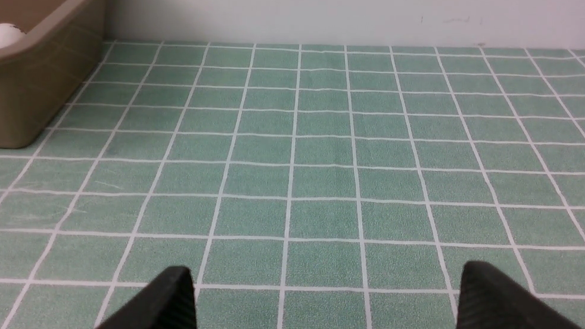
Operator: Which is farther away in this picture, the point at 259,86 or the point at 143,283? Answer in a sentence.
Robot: Of the point at 259,86 and the point at 143,283, the camera is farther from the point at 259,86.
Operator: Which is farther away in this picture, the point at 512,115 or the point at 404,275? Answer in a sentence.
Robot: Of the point at 512,115 and the point at 404,275, the camera is farther from the point at 512,115.
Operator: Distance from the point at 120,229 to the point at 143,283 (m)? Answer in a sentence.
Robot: The direct distance between the point at 143,283 and the point at 120,229 works out to 0.052 metres.
